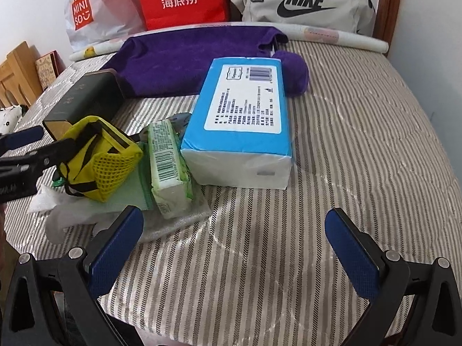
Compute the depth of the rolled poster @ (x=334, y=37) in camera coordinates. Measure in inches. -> 15.9in
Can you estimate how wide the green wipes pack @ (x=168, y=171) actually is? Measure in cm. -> 2.9cm
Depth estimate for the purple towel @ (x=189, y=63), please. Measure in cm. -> 36.8cm
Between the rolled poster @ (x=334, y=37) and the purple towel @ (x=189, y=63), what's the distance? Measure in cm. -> 32.8cm
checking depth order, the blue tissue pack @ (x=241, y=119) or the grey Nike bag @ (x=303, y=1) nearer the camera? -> The blue tissue pack
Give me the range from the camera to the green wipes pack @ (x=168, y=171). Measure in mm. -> 155mm
